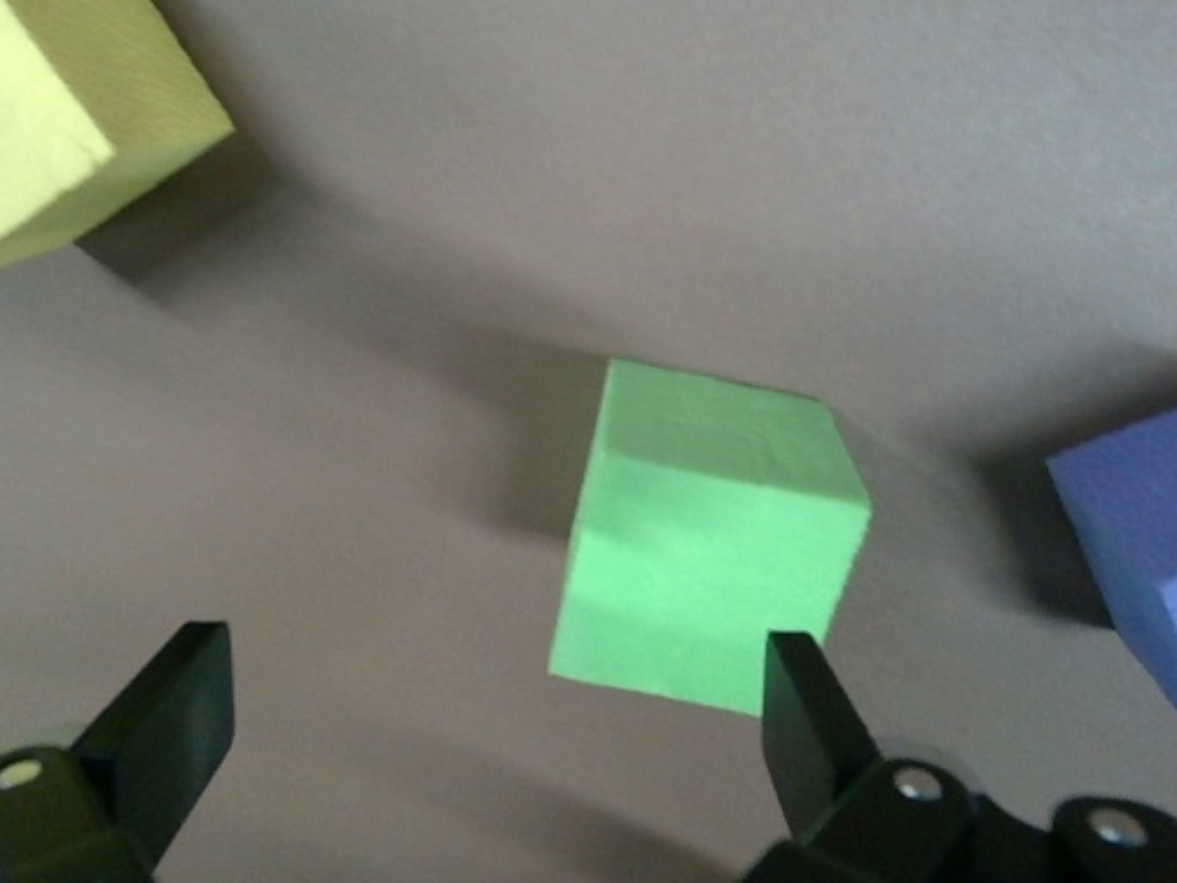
Question: Sorting by position in the frame with the highest in the image listed first, which of the yellow block near (1, 89) or the green block near (722, 517) comes first?
Answer: The yellow block.

Question: Would a line sliding down from the top of the photo reach the yellow block near (1, 89) before the green block near (722, 517)?
Answer: Yes.

Question: To widen the gap between the green block near (722, 517) and the yellow block near (1, 89) by moving only the yellow block near (1, 89), should it be shoved left or right in the image?
Answer: Left.

Question: If the yellow block near (1, 89) were stacked directly on top of the green block near (722, 517), which way would the yellow block near (1, 89) have to shift sideways in the image: right or left?
Answer: Right.

